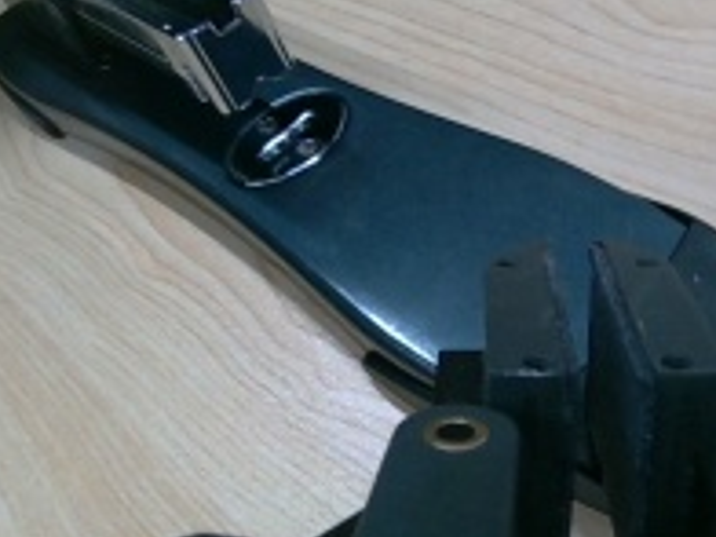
Operator: Estimate how far from the lens point (12, 301) is. Measure in millimetres.
Robot: 194 mm.
Operator: Estimate how far from the lens point (206, 118) is. Measure in millimetres.
Robot: 178 mm.
Operator: Estimate how far from the lens point (480, 111) is. Measure in millimetres.
Robot: 178 mm.
Operator: Estimate how far from the lens point (597, 107) is. Measure in millimetres.
Robot: 165 mm.
Operator: Estimate how far from the lens point (670, 348) is. Measure in millimetres.
Robot: 67 mm.
